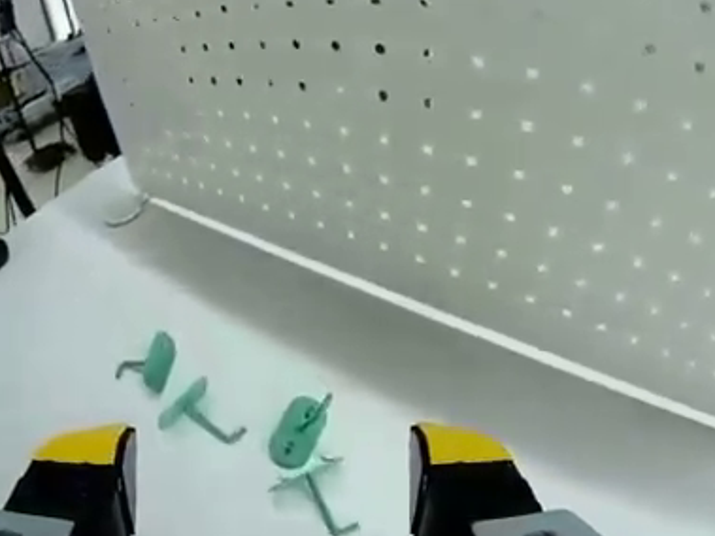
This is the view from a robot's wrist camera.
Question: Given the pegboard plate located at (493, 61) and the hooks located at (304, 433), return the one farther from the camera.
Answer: hooks

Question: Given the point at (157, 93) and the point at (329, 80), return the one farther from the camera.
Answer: point at (157, 93)

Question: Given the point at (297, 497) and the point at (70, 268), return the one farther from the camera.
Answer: point at (70, 268)

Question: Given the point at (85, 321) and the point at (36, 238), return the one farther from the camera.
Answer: point at (36, 238)

